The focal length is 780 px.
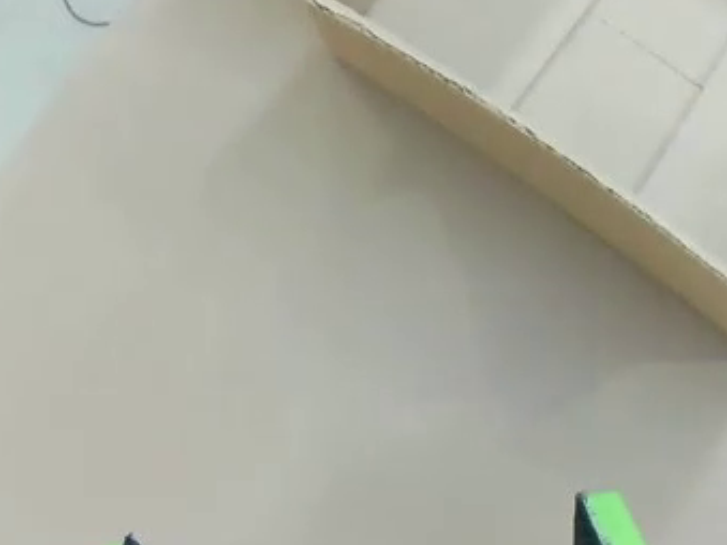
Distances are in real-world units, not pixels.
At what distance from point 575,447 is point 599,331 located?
73 mm

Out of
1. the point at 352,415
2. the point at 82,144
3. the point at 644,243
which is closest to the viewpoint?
the point at 644,243

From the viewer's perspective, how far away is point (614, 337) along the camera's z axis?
18.46 inches

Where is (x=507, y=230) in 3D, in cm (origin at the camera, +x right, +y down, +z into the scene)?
(9.2, -2.7, 48.9)

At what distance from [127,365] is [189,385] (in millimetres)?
48

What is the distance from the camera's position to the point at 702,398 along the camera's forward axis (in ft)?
1.492

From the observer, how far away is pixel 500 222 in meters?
0.490

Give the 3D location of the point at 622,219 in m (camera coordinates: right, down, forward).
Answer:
(0.144, -0.030, 0.416)

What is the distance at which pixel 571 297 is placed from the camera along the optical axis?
0.477 metres

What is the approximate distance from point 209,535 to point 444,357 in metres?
0.195

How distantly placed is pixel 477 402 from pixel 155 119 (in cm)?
29.8

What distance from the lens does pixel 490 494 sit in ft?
1.529

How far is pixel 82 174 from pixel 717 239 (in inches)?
17.42

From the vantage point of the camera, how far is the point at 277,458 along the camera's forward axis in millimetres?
489

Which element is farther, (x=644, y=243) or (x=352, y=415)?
(x=352, y=415)

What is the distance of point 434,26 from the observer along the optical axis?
1.692 ft

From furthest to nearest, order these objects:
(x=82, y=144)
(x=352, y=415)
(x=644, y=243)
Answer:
(x=82, y=144)
(x=352, y=415)
(x=644, y=243)

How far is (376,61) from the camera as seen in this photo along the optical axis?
469 mm

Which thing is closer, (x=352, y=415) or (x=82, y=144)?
(x=352, y=415)

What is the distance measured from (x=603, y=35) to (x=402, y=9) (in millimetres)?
140

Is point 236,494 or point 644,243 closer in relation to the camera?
point 644,243

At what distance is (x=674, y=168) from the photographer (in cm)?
47.8

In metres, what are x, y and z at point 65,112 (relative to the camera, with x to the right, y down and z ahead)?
(-0.224, -0.123, 0.552)
